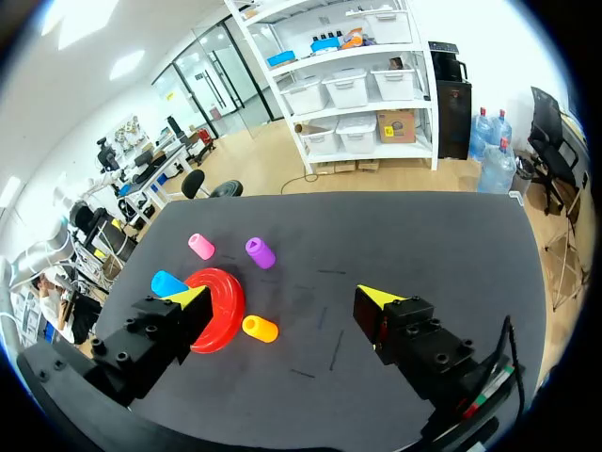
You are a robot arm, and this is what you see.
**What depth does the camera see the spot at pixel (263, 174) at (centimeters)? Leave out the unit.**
212.9

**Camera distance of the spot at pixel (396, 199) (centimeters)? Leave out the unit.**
33.9

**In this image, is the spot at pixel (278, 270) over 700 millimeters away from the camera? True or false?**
false

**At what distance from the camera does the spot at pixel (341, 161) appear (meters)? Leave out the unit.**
1.610

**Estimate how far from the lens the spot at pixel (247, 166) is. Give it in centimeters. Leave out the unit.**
243.2

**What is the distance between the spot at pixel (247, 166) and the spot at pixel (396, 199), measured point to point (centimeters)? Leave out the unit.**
230.9

